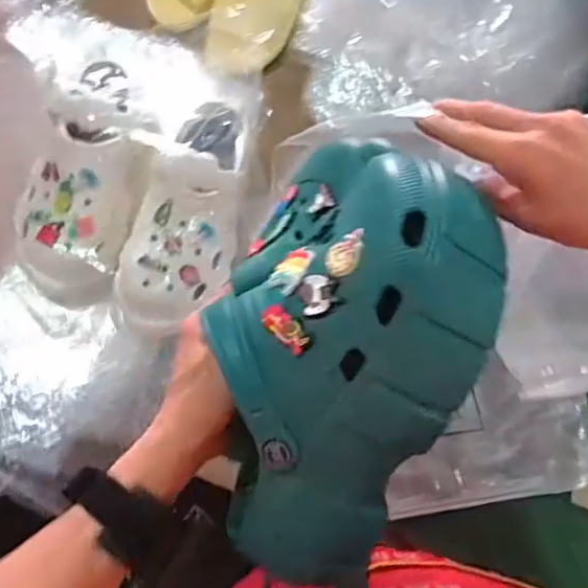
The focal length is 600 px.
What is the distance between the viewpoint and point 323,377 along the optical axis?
329 millimetres

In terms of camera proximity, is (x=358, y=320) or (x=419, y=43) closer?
(x=358, y=320)

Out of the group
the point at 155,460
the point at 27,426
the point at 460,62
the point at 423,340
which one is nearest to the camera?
the point at 423,340

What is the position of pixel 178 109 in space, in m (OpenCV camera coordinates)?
(-0.148, -0.235, 0.728)

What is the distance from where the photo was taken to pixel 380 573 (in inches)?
19.47

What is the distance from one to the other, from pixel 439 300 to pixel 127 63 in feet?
1.95

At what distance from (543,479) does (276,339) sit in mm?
438

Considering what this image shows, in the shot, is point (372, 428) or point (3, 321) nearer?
point (372, 428)

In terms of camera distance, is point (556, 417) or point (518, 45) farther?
point (518, 45)

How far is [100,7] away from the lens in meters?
0.89

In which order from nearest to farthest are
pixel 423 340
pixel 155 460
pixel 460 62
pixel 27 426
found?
pixel 423 340 < pixel 155 460 < pixel 27 426 < pixel 460 62

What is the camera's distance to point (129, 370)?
66.4 centimetres

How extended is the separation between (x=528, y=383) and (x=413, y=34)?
0.45 meters

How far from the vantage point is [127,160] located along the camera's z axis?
657 millimetres

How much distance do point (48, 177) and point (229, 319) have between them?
14.99 inches

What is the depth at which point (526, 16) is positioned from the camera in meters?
0.74

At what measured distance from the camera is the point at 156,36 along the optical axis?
750 mm

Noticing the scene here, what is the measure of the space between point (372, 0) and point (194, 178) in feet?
1.20

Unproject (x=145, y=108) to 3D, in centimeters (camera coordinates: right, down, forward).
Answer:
(-18.6, -23.3, 71.6)

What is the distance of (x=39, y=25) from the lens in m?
0.73

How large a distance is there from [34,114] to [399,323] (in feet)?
2.01

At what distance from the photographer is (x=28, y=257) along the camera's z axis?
0.64 metres

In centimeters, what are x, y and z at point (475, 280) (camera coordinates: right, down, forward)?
(9.1, -0.8, 31.0)
